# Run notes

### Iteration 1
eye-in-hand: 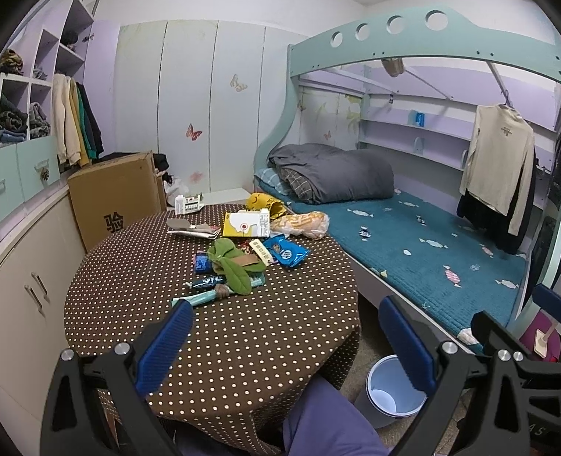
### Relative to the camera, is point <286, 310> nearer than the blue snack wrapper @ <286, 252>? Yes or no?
Yes


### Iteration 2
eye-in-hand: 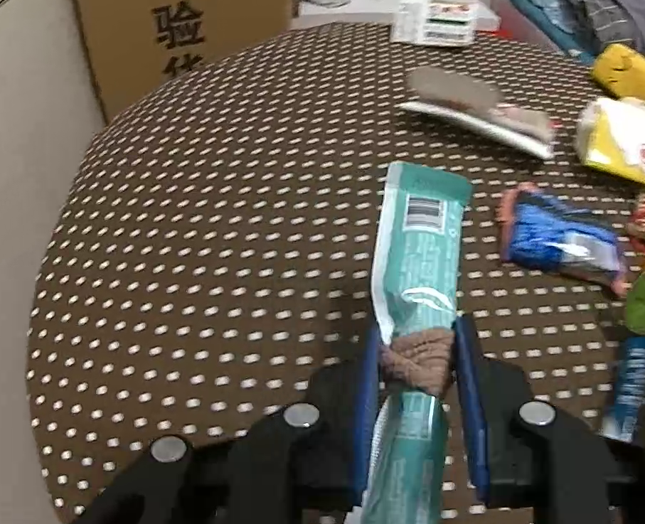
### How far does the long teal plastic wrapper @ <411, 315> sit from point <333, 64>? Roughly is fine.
12 in

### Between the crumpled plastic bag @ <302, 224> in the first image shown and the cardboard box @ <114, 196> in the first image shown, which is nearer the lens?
The crumpled plastic bag

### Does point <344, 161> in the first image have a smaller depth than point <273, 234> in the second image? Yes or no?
No


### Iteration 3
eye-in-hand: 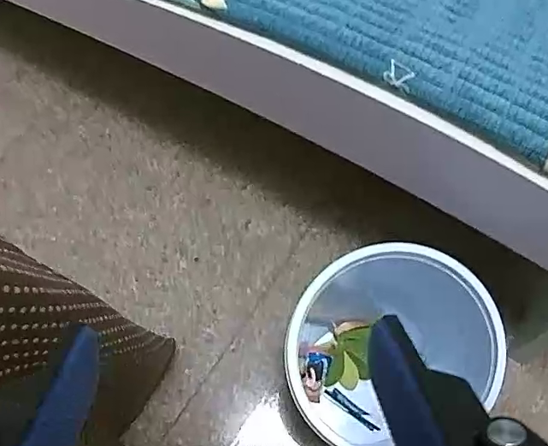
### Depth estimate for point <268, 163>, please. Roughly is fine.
37 in

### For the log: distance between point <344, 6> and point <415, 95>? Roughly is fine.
5 in

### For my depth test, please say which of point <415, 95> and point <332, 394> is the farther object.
Point <332, 394>

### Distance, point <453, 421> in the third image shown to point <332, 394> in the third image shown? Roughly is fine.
28 in

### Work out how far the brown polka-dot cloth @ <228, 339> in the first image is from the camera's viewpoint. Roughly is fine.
10 in

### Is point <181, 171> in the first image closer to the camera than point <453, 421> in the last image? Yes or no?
No

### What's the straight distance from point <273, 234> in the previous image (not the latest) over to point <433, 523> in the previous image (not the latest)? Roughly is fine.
7 in

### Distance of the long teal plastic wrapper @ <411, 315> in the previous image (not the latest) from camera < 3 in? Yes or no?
No

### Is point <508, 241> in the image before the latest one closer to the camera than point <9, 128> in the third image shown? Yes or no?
Yes

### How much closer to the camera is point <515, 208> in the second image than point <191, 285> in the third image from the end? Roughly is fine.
4 in

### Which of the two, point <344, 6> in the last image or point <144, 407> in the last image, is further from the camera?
Point <144, 407> in the last image

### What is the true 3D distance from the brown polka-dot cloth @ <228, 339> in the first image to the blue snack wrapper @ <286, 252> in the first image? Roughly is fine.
8 in

